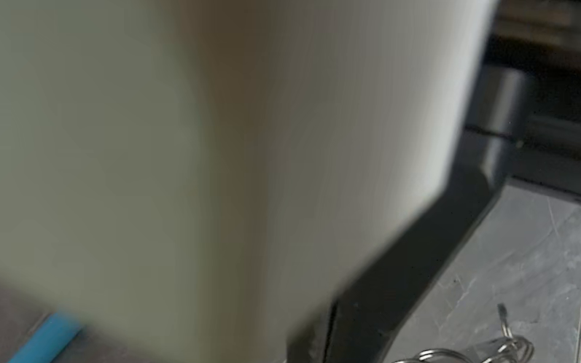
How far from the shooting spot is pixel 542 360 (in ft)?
1.22

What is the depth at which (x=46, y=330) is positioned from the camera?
0.51m

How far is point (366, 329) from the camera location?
0.09 metres

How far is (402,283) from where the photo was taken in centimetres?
8.7

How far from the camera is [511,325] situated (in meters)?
0.39

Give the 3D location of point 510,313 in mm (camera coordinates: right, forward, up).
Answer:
(182, 391, -103)

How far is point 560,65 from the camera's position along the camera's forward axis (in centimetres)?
8.7

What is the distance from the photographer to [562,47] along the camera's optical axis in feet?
0.27

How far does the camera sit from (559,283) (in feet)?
1.26

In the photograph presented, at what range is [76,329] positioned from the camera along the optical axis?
0.53 m
